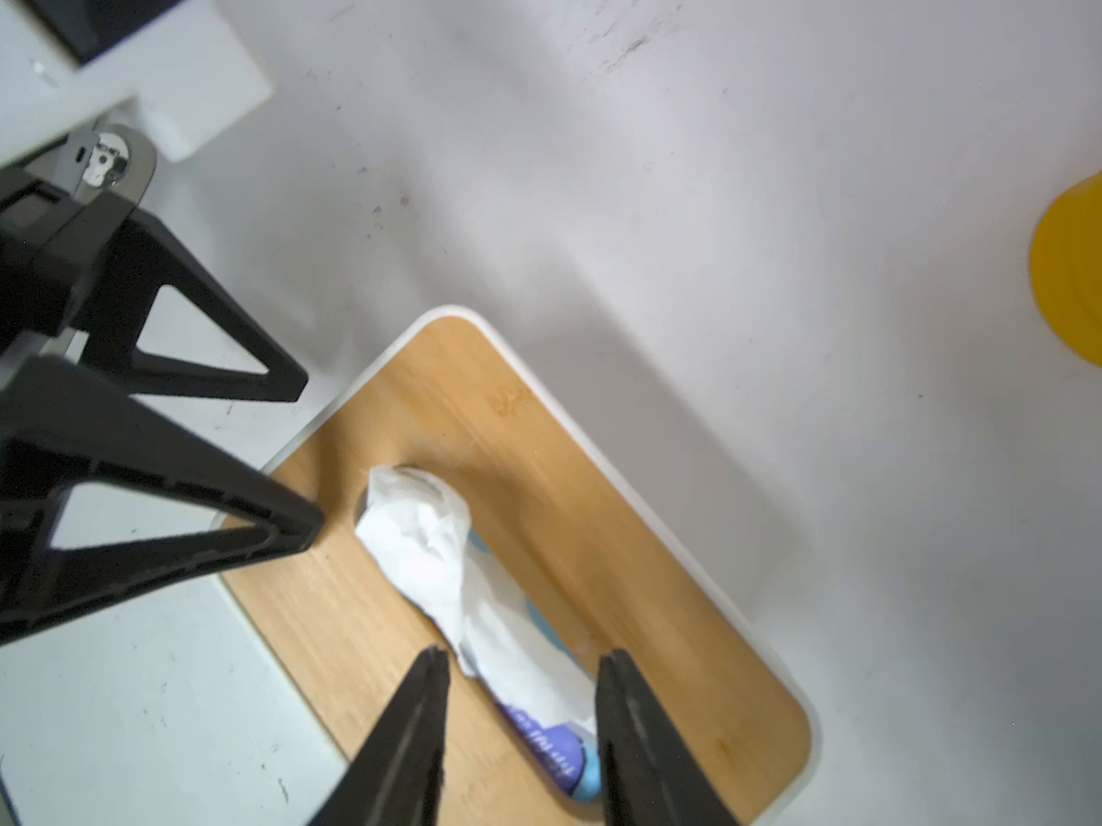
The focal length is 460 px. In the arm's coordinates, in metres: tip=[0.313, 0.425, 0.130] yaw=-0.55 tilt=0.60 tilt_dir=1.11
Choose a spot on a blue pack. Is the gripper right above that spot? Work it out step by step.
Blue pack: pixel (569, 765)
Where the gripper would land: (521, 624)
Gap right in the picture ≈ 0.014 m
Gap up in the picture ≈ -0.042 m
Picture right, in the arm's axes = (cos(yaw), sin(yaw)) = (cos(-0.55), sin(-0.55)) = (0.853, -0.523)
Picture up, in the arm's axes = (-sin(yaw), cos(yaw)) = (0.523, 0.853)
Move = gap right × picture right + gap up × picture up = 0.014 × (0.853, -0.523) + (-0.042) × (0.523, 0.853) = (-0.010, -0.043) m
Goal = tip + move = (0.313, 0.425) + (-0.010, -0.043) = (0.303, 0.382) m
Distance to move = √((-0.010)² + (-0.043)²) = 0.044 m
Lined up (within 0.02 m)? 0.044 ≥ 0.02, so no
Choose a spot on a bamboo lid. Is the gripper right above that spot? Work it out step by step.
Bamboo lid: pixel (634, 573)
Where the gripper would land: (521, 624)
Gap right in the picture ≈ 0.034 m
Gap up in the picture ≈ 0.011 m
Picture right, in the arm's axes = (cos(yaw), sin(yaw)) = (cos(-0.55), sin(-0.55)) = (0.853, -0.523)
Picture up, in the arm's axes = (-sin(yaw), cos(yaw)) = (0.523, 0.853)
Move = gap right × picture right + gap up × picture up = 0.034 × (0.853, -0.523) + 0.011 × (0.523, 0.853) = (0.035, -0.008) m
Goal = tip + move = (0.313, 0.425) + (0.035, -0.008) = (0.348, 0.417) m
Distance to move = √(0.035² + (-0.008)²) = 0.036 m
Lined up (within 0.02 m)? 0.036 ≥ 0.02, so no
